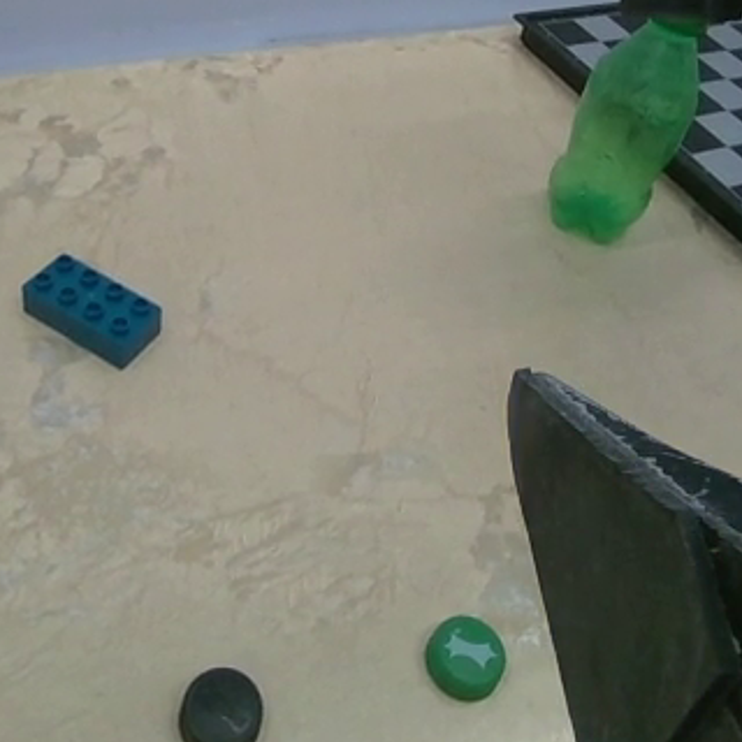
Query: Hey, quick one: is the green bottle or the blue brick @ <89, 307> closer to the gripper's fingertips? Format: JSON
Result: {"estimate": "blue brick"}
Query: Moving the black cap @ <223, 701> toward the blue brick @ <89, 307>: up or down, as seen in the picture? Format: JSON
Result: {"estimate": "up"}
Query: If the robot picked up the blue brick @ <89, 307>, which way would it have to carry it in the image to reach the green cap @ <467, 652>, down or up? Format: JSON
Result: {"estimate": "down"}
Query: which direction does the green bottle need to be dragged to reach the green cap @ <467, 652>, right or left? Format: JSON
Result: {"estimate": "left"}
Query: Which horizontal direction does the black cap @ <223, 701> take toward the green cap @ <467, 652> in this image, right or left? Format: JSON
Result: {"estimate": "right"}
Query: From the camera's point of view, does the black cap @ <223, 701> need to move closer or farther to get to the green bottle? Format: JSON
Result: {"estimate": "farther"}
